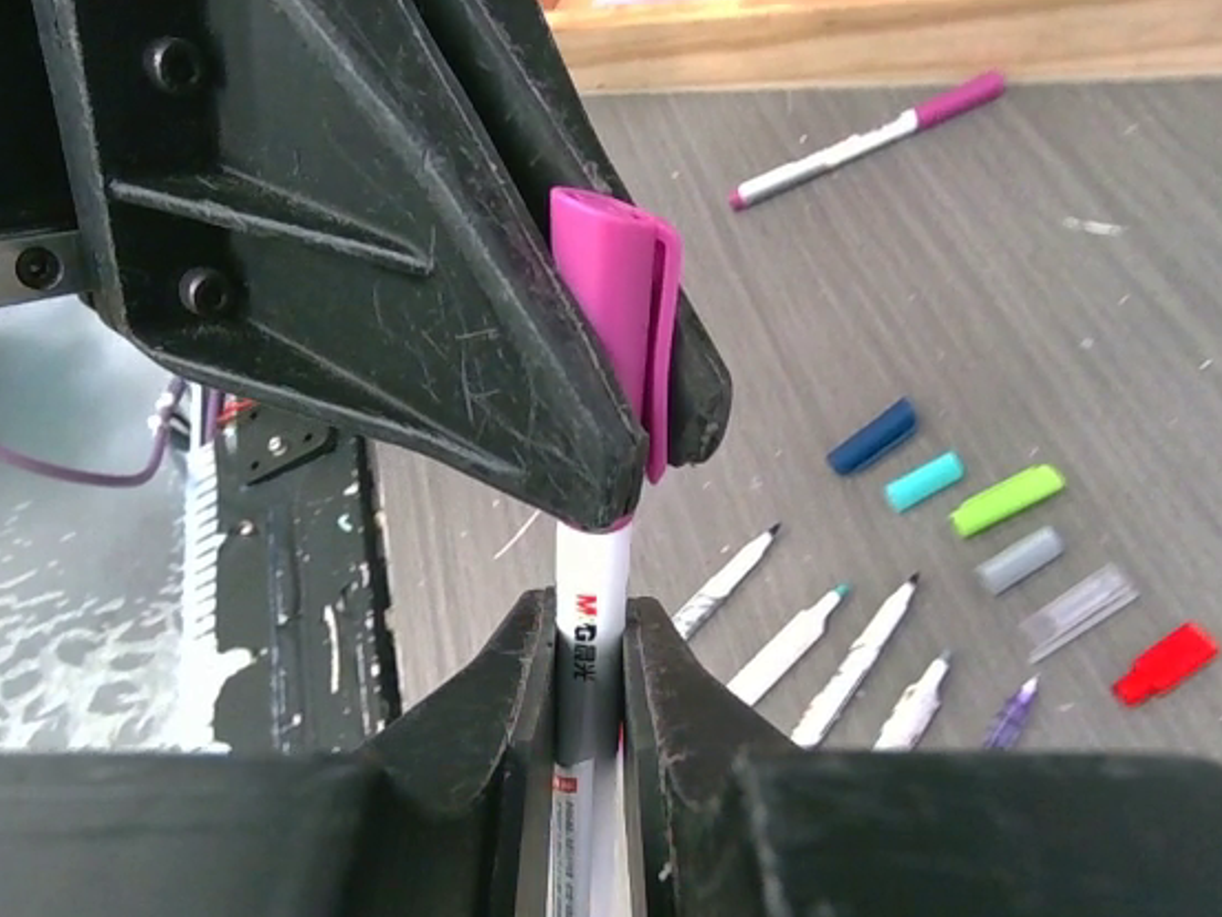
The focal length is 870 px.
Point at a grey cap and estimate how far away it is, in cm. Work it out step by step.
Location: (1019, 560)
Edge pixels: (982, 584), (1059, 536)
Size in pixels = sqrt((1059 - 982)^2 + (584 - 536)^2) = 91 px
Physical size ≈ 3.3 cm
Distance = focal length * physical size / size in pixels = 870 * 3.3 / 91 = 31.5 cm
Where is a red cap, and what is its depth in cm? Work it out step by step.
Location: (1165, 661)
Edge pixels: (1119, 699), (1208, 634)
Size in pixels = sqrt((1208 - 1119)^2 + (699 - 634)^2) = 110 px
Physical size ≈ 3.6 cm
Distance = focal length * physical size / size in pixels = 870 * 3.6 / 110 = 28.5 cm
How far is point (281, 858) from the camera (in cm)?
3.3
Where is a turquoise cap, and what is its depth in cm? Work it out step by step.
Location: (924, 480)
Edge pixels: (889, 501), (959, 462)
Size in pixels = sqrt((959 - 889)^2 + (501 - 462)^2) = 80 px
Physical size ≈ 3.2 cm
Distance = focal length * physical size / size in pixels = 870 * 3.2 / 80 = 34.8 cm
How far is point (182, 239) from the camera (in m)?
0.12
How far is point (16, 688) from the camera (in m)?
0.54
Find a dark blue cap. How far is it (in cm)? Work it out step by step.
Location: (871, 434)
Edge pixels: (834, 470), (914, 411)
Size in pixels = sqrt((914 - 834)^2 + (470 - 411)^2) = 99 px
Physical size ≈ 4.1 cm
Distance = focal length * physical size / size in pixels = 870 * 4.1 / 99 = 36.0 cm
